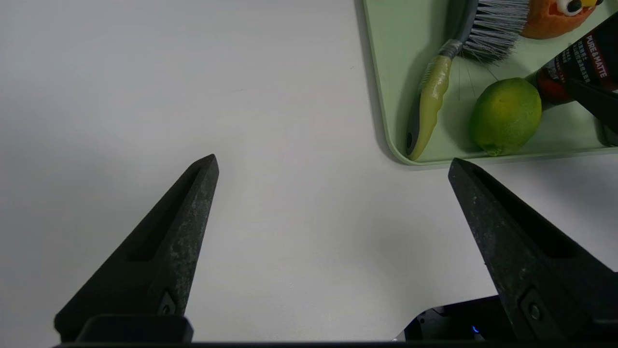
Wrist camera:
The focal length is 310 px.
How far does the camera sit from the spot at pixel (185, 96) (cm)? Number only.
30.0
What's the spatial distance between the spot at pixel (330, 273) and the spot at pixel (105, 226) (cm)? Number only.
20.2
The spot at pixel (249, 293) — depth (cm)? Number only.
27.7
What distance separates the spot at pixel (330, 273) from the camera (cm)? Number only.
29.4
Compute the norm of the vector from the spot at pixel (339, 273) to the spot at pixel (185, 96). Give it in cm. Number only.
22.5
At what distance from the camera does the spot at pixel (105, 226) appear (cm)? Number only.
26.5
